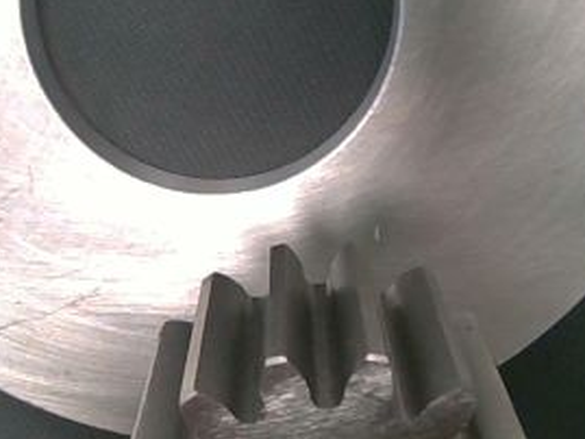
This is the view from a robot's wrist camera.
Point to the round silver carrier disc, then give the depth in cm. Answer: (581, 118), 12 cm
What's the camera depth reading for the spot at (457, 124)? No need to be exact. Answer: 12 cm
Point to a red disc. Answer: Not found
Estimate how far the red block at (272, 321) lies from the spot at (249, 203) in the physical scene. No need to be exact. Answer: Not found
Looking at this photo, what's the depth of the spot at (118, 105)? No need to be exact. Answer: 12 cm
